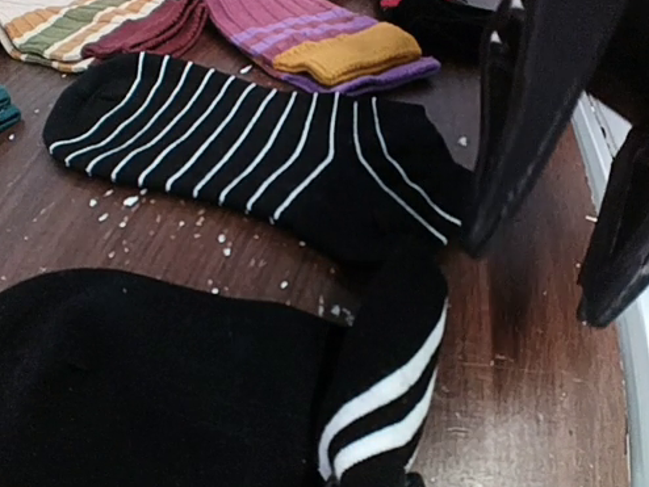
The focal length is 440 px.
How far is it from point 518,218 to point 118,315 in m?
0.146

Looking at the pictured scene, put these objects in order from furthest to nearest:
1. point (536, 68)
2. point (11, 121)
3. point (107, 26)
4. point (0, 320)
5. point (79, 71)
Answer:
point (107, 26) → point (79, 71) → point (11, 121) → point (0, 320) → point (536, 68)

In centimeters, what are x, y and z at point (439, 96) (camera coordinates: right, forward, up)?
(5.9, 21.7, 7.8)

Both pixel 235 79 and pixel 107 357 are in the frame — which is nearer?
pixel 107 357

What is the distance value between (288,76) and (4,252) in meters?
0.148

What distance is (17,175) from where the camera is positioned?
0.159 m

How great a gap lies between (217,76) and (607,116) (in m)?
0.234

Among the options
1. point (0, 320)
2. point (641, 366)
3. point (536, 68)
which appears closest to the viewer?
point (536, 68)

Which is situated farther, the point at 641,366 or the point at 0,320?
the point at 641,366

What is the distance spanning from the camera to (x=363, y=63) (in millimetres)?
204

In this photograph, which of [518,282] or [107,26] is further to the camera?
[107,26]

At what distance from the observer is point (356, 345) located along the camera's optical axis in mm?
99

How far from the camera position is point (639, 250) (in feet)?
0.278

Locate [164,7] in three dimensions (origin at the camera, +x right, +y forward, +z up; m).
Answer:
(-0.105, 0.245, 0.151)

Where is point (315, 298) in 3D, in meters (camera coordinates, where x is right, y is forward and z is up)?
(-0.003, 0.133, -0.017)

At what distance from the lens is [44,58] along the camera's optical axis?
0.215m

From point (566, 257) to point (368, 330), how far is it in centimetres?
9.9

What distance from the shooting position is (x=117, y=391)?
0.330ft

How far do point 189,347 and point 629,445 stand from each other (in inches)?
5.40

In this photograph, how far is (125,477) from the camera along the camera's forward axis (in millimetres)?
87

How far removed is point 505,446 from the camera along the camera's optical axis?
0.346 feet

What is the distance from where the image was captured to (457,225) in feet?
0.487

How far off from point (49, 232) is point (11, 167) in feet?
0.175
